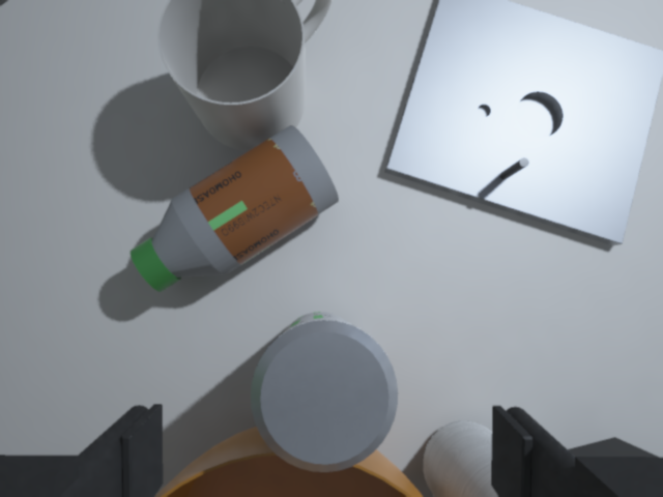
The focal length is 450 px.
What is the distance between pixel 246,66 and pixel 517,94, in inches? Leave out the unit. 7.3
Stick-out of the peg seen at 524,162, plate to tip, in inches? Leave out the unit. 1.2
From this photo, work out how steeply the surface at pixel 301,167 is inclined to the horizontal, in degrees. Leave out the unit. 9
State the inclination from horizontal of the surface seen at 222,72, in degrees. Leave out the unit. 0
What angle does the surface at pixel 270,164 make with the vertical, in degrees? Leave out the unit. 76
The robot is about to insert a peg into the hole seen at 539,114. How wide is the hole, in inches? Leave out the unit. 1.3
